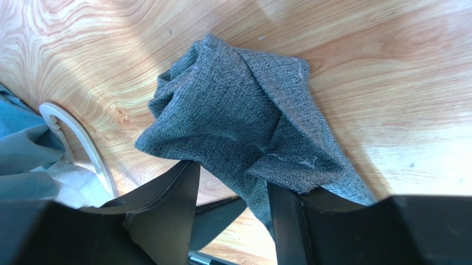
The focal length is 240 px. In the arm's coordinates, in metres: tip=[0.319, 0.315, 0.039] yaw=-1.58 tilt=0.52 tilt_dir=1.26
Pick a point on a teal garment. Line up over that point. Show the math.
Teal garment: pixel (21, 149)
Going straight down, the gripper lands at: (231, 158)
Gap right in the image ≈ -0.291 m
Gap up in the image ≈ -0.102 m, ignoring height (the point only appears above the landing spot because of the viewpoint)
Image right, in the arm's axes = (cos(yaw), sin(yaw)) = (cos(-1.58), sin(-1.58)) = (-0.009, -1.000)
Image up, in the arm's axes = (-sin(yaw), cos(yaw)) = (1.000, -0.009)
Move = gap right × image right + gap up × image up = -0.291 × (-0.009, -1.000) + (-0.102) × (1.000, -0.009) = (-0.099, 0.292) m
Target = tip + move = (0.319, 0.315) + (-0.099, 0.292) = (0.220, 0.607) m
Length of the move = √((-0.099)² + 0.292²) = 0.308 m
Lined up before moving (within 0.02 m)? 0.308 ≥ 0.02, so no
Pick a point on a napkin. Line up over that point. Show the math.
Napkin: pixel (238, 110)
Going straight down, the gripper lands at: (231, 158)
Gap right in the image ≈ 0.007 m
Gap up in the image ≈ 0.043 m
Image right, in the arm's axes = (cos(yaw), sin(yaw)) = (cos(-1.58), sin(-1.58)) = (-0.009, -1.000)
Image up, in the arm's axes = (-sin(yaw), cos(yaw)) = (1.000, -0.009)
Move = gap right × image right + gap up × image up = 0.007 × (-0.009, -1.000) + 0.043 × (1.000, -0.009) = (0.043, -0.007) m
Target = tip + move = (0.319, 0.315) + (0.043, -0.007) = (0.362, 0.308) m
Length of the move = √(0.043² + (-0.007)²) = 0.044 m
Lined up before moving (within 0.02 m)? 0.044 ≥ 0.02, so no
